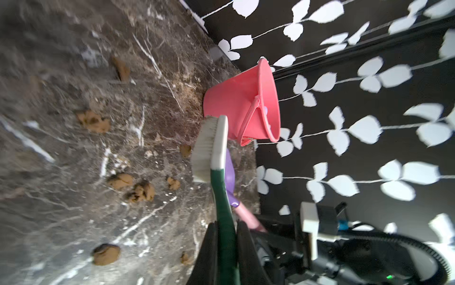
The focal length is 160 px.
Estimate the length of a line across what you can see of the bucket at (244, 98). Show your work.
True size ≈ 18.4 cm
Edges: (236, 75), (246, 144)
Size in pixels = √((246 - 236)² + (144 - 75)²) = 70 px
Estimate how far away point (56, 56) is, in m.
0.196
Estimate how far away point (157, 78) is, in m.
0.328
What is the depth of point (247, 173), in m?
0.700
